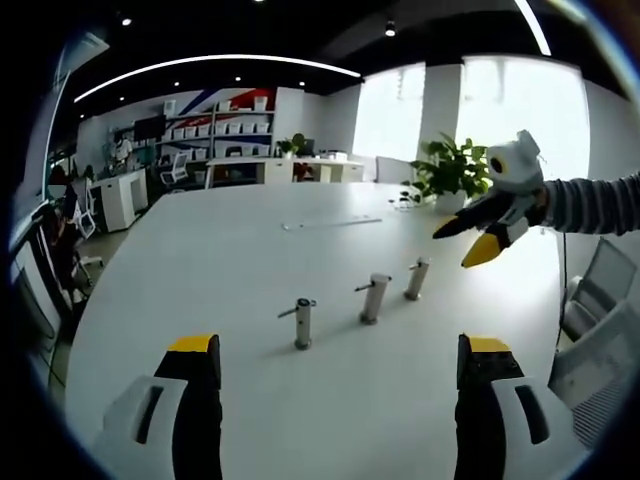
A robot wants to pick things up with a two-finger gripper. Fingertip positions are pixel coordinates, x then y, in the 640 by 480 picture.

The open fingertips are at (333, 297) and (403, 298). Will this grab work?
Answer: Yes

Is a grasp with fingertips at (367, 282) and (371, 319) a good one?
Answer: Yes

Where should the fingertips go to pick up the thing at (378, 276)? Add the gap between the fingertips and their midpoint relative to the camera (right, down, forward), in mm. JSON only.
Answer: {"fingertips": [[358, 294], [389, 305]], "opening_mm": 39, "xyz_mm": [47, 65, 240]}

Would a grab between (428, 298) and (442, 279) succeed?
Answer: No

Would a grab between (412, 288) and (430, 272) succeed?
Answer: Yes

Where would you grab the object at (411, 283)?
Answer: [[402, 272], [430, 282]]

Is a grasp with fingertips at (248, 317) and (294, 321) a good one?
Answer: No

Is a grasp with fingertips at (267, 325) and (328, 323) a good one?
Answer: Yes

